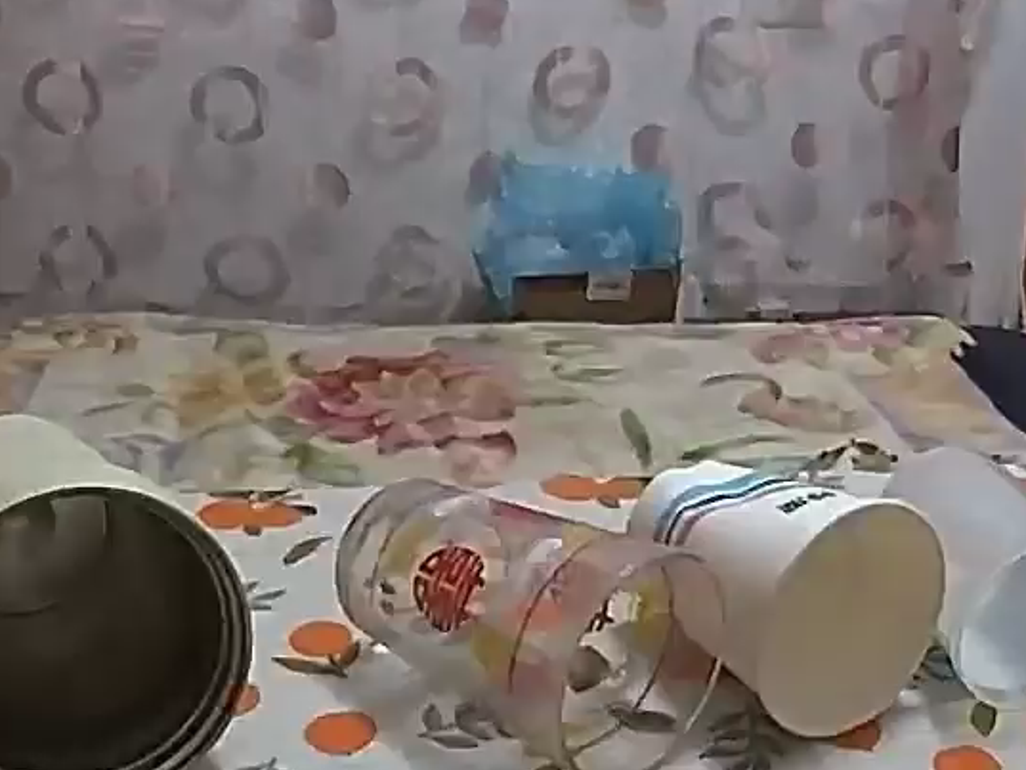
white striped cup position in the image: (799,593)
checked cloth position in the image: can't see any checked cloth
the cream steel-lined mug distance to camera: 33.1 cm
